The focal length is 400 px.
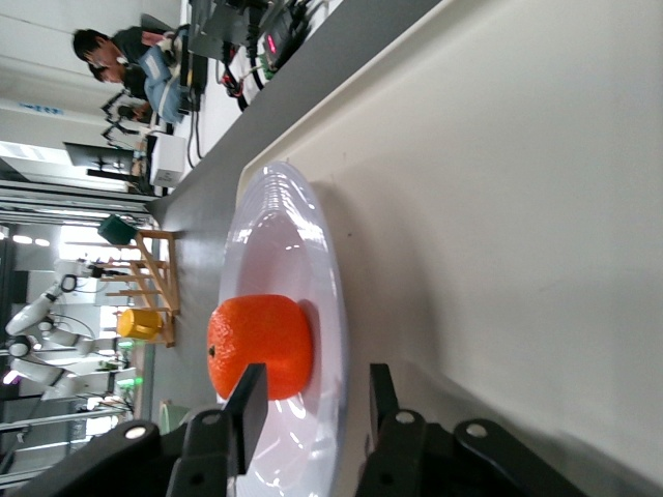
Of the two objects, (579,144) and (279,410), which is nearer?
(579,144)

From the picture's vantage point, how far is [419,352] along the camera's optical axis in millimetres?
170

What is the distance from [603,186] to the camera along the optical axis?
10.9 cm

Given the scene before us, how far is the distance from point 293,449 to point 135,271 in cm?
92.2

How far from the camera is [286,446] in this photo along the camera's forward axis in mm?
243

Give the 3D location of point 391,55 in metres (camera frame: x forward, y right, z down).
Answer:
(0.186, 0.026, -0.091)

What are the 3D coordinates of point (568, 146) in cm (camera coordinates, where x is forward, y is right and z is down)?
(11.9, 7.0, -3.1)

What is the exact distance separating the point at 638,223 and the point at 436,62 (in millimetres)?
108

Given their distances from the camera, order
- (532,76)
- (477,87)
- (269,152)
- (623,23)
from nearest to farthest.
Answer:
(623,23)
(532,76)
(477,87)
(269,152)

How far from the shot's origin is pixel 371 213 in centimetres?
21.1

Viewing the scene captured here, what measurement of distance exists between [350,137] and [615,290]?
6.47 inches

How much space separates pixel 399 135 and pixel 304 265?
0.103 meters

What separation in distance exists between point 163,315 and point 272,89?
2.436 feet

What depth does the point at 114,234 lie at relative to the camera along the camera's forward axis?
1.009m

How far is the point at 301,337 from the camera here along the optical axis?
23.2cm

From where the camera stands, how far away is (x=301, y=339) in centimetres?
23.1

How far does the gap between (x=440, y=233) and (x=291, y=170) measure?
92 millimetres

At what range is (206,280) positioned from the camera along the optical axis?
2.024 feet

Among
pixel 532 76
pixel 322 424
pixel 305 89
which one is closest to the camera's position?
pixel 532 76

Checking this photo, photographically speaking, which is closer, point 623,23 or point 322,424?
point 623,23

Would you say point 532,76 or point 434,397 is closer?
point 532,76

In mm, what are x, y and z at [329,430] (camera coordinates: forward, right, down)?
(164, -2, 74)

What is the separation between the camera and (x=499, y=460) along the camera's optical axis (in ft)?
0.312
